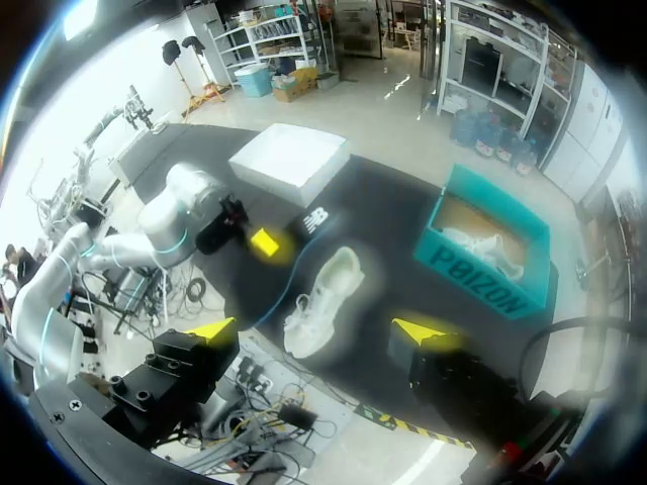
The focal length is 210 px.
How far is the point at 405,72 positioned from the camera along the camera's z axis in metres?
2.94

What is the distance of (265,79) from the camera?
2864 millimetres

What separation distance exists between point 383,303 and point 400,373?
0.19 metres

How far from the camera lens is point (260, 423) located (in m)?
0.86

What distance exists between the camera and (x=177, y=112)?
3.10 m

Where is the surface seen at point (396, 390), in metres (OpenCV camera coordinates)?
(0.197, 0.359, 0.410)

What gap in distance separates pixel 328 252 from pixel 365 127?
2.10 metres

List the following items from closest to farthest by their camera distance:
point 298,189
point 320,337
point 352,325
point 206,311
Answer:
point 320,337
point 352,325
point 298,189
point 206,311

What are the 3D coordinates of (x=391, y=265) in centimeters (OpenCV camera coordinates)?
(20.7, 5.6, 56.4)

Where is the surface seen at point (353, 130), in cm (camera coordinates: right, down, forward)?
(40.6, -127.2, 211.9)

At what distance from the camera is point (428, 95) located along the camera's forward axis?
7.658 feet

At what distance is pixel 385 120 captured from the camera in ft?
7.07

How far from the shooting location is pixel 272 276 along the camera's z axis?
607mm

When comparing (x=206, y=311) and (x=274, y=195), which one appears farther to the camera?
(x=206, y=311)

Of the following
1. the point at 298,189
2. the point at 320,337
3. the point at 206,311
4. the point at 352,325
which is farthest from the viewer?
the point at 206,311

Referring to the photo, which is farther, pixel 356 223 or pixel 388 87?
pixel 388 87

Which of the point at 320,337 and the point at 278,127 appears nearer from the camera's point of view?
the point at 320,337

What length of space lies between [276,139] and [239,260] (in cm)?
48.6

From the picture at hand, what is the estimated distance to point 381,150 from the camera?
6.277ft

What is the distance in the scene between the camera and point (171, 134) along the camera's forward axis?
1352mm

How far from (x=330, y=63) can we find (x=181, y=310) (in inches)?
154.64

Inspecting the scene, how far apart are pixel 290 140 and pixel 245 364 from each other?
1.17 meters

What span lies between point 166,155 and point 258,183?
1052 millimetres
